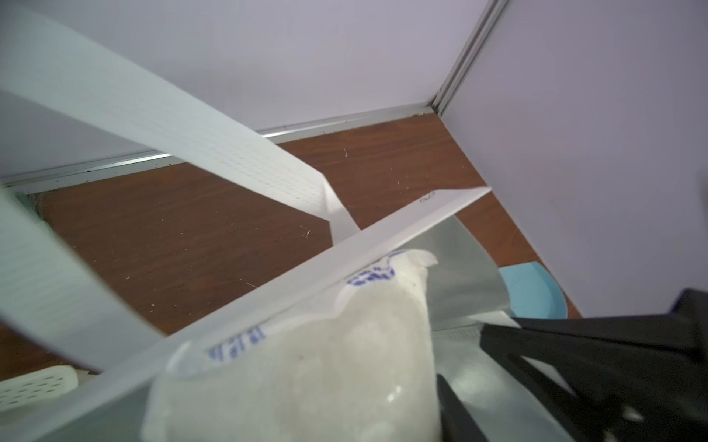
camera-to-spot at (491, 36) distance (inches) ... 20.3
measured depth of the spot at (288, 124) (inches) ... 21.1
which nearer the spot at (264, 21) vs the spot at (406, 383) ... spot at (406, 383)
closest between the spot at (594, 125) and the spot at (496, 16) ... spot at (594, 125)
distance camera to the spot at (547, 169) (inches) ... 19.6
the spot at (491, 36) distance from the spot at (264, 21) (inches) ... 17.9
